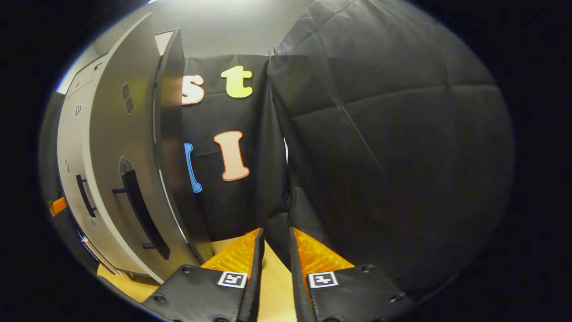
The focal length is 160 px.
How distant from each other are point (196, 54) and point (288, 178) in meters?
1.131

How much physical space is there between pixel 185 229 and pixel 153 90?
380 mm

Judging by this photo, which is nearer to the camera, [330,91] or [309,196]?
[330,91]

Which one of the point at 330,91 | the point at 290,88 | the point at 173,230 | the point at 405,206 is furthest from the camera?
the point at 290,88

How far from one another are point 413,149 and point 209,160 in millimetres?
842

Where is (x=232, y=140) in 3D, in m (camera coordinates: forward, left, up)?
(0.829, 0.290, 0.125)

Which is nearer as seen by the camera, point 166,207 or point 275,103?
point 166,207

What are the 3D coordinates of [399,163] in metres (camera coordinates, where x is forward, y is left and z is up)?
(0.304, -0.262, -0.005)

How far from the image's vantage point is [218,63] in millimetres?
774

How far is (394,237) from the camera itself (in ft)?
1.087

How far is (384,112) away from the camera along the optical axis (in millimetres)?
308

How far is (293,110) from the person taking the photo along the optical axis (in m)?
0.682

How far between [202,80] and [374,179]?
0.995 m

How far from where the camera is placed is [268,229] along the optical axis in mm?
944

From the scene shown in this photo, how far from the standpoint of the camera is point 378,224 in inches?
15.20

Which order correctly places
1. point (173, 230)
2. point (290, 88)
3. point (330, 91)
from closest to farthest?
point (173, 230), point (330, 91), point (290, 88)

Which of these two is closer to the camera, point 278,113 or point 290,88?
point 290,88

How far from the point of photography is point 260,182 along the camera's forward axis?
921mm

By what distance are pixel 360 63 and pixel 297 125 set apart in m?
0.408

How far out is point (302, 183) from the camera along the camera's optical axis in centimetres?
84.4

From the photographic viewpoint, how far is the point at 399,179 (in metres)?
0.308

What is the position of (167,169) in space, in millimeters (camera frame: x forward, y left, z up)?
(288, 264, -20)

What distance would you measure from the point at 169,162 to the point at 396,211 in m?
0.585
